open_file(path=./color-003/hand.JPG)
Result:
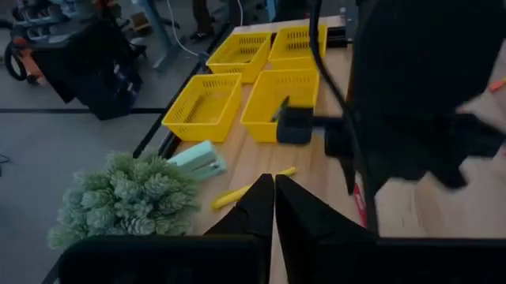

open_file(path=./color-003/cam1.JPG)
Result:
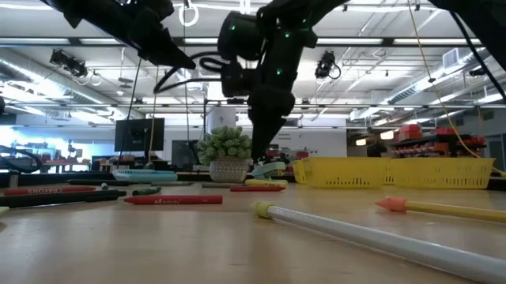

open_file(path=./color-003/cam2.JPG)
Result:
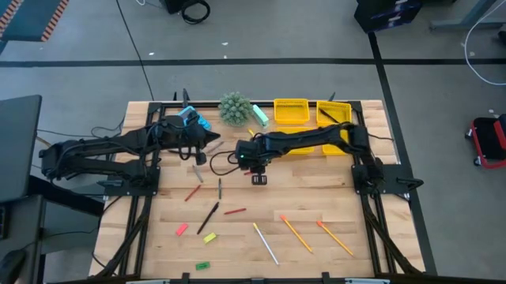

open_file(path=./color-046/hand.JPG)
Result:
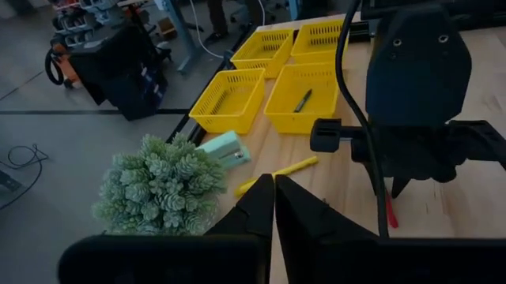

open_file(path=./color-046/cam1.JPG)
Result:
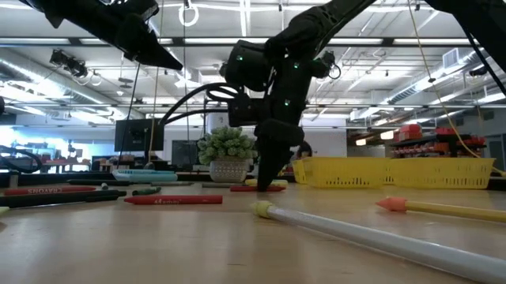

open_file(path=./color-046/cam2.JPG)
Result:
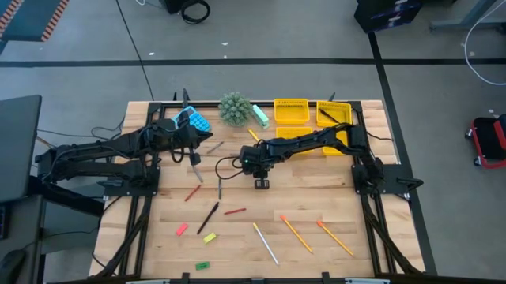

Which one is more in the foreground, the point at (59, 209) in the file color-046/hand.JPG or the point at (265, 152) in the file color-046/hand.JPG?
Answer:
The point at (265, 152) in the file color-046/hand.JPG
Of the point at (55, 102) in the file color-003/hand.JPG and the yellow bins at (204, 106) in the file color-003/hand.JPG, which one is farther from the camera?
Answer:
The point at (55, 102) in the file color-003/hand.JPG
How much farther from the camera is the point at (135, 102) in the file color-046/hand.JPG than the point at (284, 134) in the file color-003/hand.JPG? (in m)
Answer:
1.872m
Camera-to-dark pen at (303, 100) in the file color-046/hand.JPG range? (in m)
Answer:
0.495m
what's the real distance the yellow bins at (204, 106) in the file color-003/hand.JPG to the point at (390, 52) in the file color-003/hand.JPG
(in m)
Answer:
0.457m
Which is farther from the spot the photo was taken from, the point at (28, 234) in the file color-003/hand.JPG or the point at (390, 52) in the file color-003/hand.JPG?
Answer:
The point at (28, 234) in the file color-003/hand.JPG
